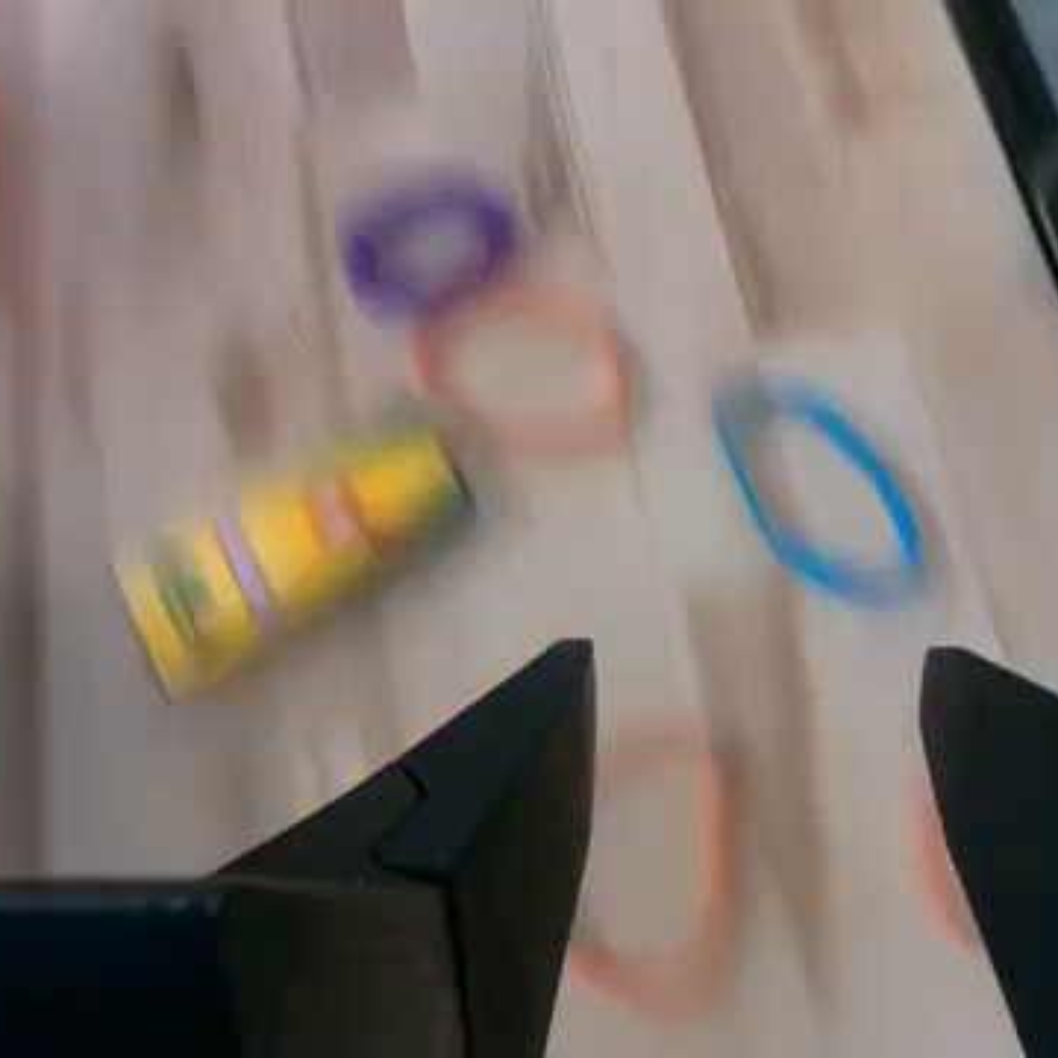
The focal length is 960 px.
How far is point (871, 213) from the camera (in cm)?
30.1
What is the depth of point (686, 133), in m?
0.312
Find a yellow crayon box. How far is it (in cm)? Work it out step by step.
Pixel: (242, 571)
Edge pixels: (138, 632), (453, 467)
Size in the image = √((453 − 138)² + (632 − 467)²) = 356 px
Physical size ≈ 9.6 cm
Depth = focal length × physical size ÷ size in the image = 960 × 9.6 ÷ 356 = 25.9 cm
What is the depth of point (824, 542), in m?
0.271
